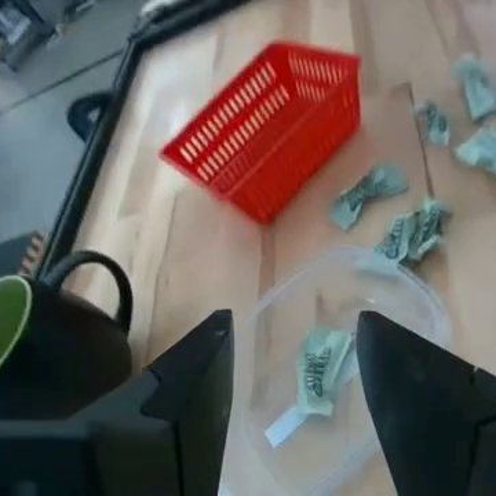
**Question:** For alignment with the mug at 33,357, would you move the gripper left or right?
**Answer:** Left.

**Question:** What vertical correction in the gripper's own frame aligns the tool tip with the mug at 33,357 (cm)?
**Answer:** Shift 9.1 cm down.

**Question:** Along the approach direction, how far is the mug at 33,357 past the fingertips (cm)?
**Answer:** Still 12.6 cm.

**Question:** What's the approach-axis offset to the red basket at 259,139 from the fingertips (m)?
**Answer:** Estimated 0.334 m.

